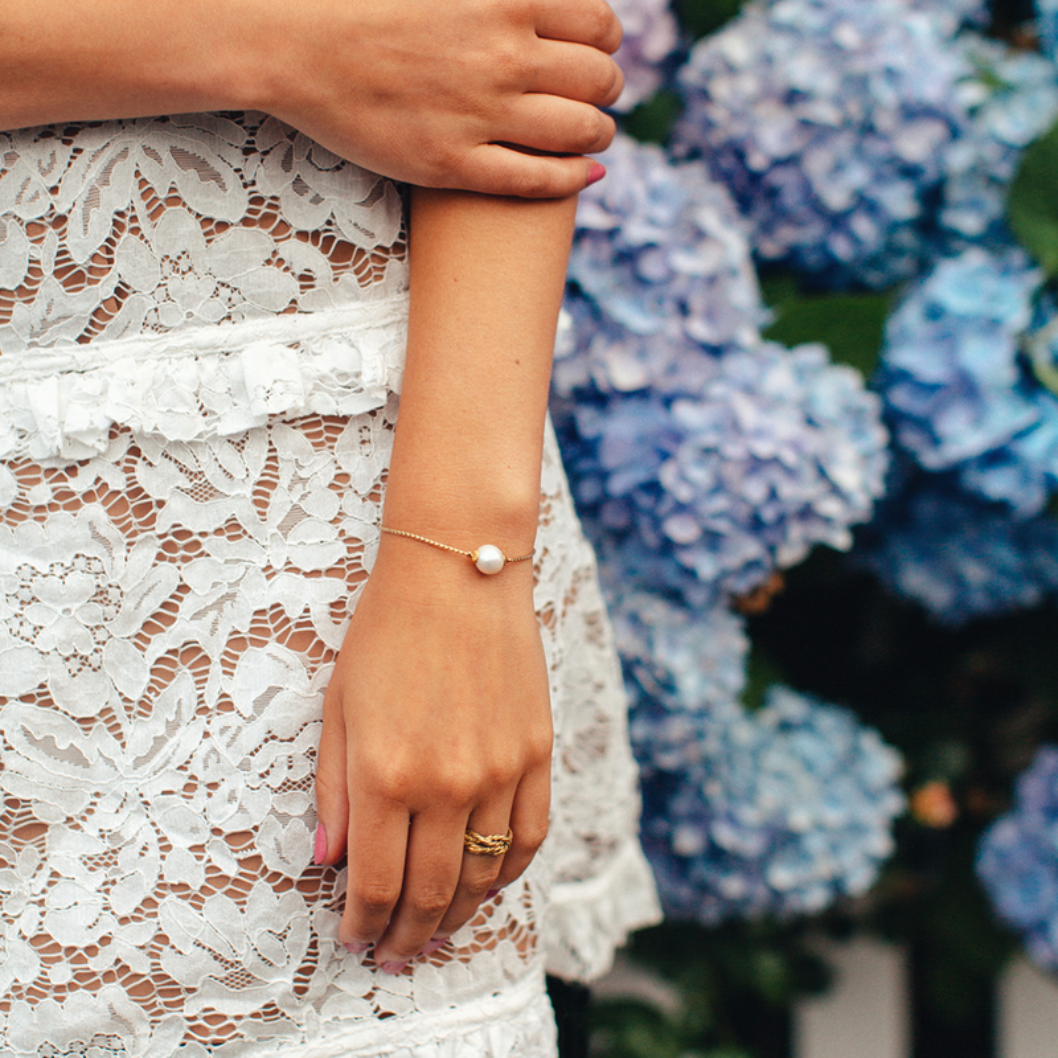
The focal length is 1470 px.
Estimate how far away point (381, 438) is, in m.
0.562
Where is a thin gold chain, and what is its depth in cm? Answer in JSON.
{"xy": [450, 549], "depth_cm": 52.4}
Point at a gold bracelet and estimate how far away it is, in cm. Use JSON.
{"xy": [478, 556], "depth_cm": 52.4}
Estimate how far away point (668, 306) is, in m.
0.783
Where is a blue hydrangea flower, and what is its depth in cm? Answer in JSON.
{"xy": [728, 468], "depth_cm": 76.6}
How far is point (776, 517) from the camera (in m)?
0.777
